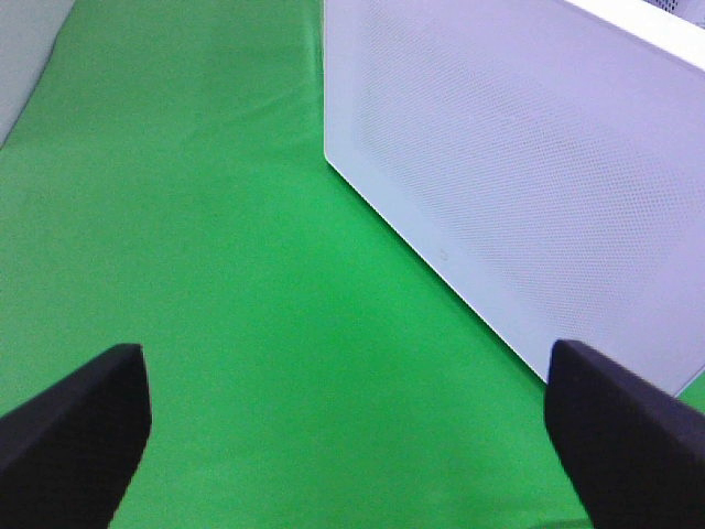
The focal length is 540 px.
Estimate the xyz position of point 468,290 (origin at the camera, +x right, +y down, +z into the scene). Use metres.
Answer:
(0.087, 0.037, 0.401)

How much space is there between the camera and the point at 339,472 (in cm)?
34.1

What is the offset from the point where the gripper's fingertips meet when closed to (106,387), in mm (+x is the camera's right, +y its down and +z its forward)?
(-45, -5, -21)

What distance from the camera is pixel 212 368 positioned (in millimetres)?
384

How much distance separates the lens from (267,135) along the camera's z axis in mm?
544

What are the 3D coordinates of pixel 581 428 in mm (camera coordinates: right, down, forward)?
(45, 36, 107)

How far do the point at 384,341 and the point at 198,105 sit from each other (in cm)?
33.3

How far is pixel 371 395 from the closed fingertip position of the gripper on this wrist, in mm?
263

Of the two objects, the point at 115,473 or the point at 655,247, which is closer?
the point at 115,473

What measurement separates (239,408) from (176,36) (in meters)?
0.478

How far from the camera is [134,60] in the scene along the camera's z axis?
2.044 ft

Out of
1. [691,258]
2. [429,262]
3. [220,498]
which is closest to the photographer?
[691,258]

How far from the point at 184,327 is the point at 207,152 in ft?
0.634

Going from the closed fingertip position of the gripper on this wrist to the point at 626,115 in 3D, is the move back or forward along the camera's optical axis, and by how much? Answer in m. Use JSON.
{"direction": "forward", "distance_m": 0.118}

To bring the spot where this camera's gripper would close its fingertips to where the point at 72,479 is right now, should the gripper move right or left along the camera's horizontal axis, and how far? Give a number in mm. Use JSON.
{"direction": "left", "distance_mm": 46}

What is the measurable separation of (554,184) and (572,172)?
0.014 metres

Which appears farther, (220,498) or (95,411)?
(220,498)

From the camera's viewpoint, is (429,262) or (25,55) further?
(25,55)

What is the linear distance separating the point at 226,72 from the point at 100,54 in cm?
15.2

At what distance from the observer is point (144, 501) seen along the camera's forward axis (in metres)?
0.329

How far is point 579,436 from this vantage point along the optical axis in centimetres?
10.7

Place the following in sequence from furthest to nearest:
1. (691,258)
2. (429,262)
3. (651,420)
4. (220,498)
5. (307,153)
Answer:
(307,153)
(429,262)
(220,498)
(691,258)
(651,420)

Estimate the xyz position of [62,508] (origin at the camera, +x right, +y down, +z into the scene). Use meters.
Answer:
(-0.046, 0.042, 0.087)

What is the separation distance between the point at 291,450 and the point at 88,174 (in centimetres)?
32.2

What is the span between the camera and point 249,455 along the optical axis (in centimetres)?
34.7

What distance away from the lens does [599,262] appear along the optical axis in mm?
287

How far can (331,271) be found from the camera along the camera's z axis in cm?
43.8
